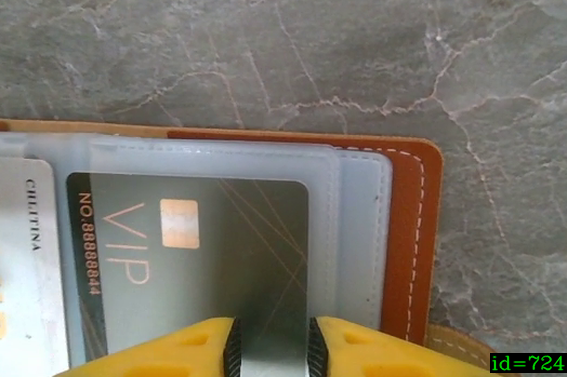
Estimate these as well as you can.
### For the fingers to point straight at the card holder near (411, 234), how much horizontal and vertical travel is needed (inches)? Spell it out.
right by one inch, up by one inch

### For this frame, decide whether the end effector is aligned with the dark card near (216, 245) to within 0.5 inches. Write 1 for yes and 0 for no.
0

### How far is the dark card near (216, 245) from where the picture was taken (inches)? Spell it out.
four inches

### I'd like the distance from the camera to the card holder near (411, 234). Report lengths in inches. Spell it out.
three inches

